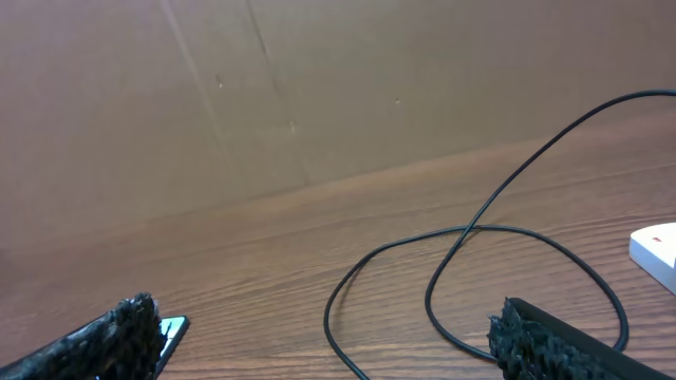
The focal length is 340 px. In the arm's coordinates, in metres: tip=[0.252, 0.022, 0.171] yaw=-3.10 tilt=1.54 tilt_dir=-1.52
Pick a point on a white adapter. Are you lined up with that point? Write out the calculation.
White adapter: pixel (653, 239)
Where the gripper would land, going straight down: below the image
Offset right in the image: about 0.229 m
Offset up in the image: about 0.167 m
Image right, in the arm's axes = (cos(yaw), sin(yaw)) = (cos(-3.10), sin(-3.10)) = (-0.999, -0.042)
Image up, in the arm's axes = (-sin(yaw), cos(yaw)) = (0.042, -0.999)
Move = offset right * image right + offset up * image up = 0.229 * (-0.999, -0.042) + 0.167 * (0.042, -0.999) = (-0.222, -0.176) m
New position = tip + move = (0.252, 0.022) + (-0.222, -0.176) = (0.030, -0.154) m
Length of the move = sqrt((-0.222)^2 + (-0.176)^2) = 0.283 m
Lined up (within 0.02 m)? 0.283 >= 0.02, so no
